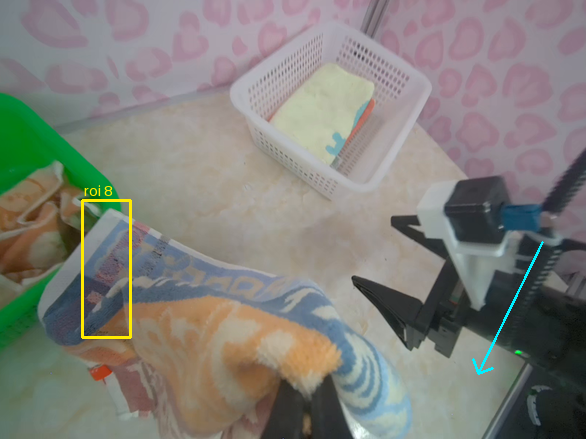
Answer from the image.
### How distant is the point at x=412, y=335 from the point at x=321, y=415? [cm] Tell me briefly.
About 17.0 cm.

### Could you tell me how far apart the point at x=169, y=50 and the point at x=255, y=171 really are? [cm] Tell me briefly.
Looks like 24.4 cm.

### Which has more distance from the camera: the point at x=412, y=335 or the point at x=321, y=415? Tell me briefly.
It's the point at x=412, y=335.

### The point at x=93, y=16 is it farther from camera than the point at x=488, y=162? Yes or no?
No.

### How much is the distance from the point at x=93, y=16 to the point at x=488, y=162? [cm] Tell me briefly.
~78.1 cm

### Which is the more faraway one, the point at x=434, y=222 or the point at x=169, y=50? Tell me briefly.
I think the point at x=169, y=50.

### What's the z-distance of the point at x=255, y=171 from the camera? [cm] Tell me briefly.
Estimated at 45.1 cm.

